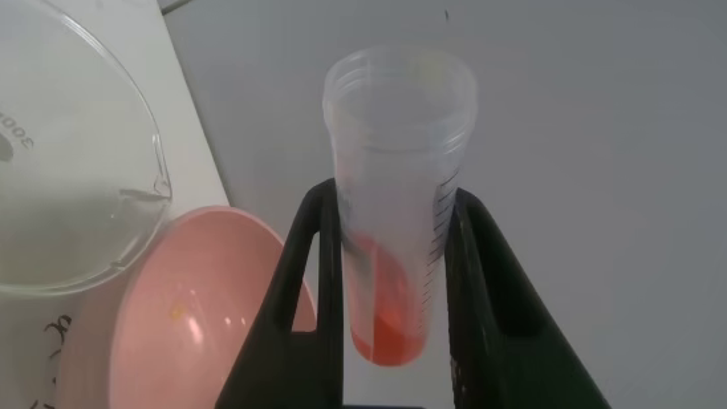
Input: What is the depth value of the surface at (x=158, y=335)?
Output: 22.9 cm.
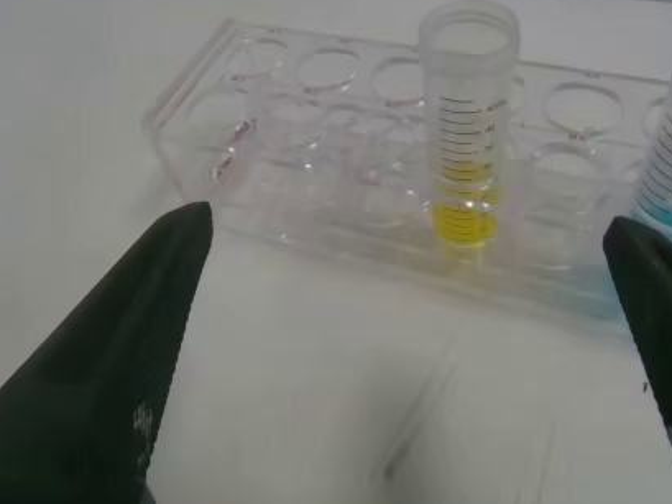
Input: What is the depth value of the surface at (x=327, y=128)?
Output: 31.7 cm.
